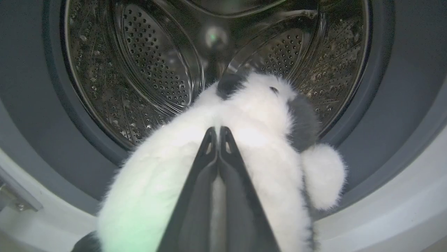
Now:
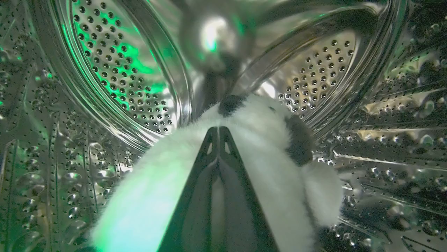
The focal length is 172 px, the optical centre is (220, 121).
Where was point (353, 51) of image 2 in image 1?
[301, 41]
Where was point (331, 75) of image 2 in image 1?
[289, 59]
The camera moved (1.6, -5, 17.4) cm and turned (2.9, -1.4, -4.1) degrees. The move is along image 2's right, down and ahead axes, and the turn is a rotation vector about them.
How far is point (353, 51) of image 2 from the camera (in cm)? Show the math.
In image 1: (301, 41)
Lens distortion: too large to triangulate
Estimated depth ≈ 26.9 cm
